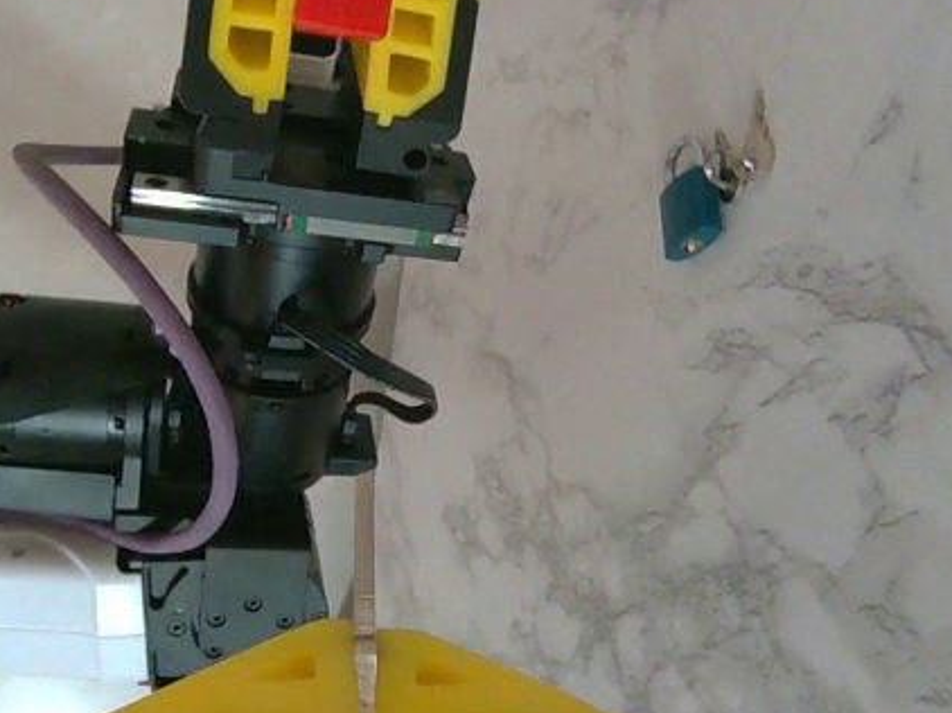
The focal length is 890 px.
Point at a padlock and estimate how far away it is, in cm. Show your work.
Pixel: (691, 201)
Edges: (659, 199), (723, 199)
Size in pixels = 723 - 659 = 64 px
Physical size ≈ 2.2 cm
Distance from the camera = focal length × physical size / size in pixels = 890 × 2.2 / 64 = 30.6 cm
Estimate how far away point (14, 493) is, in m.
0.28
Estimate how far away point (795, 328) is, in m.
0.25
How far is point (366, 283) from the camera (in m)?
0.26
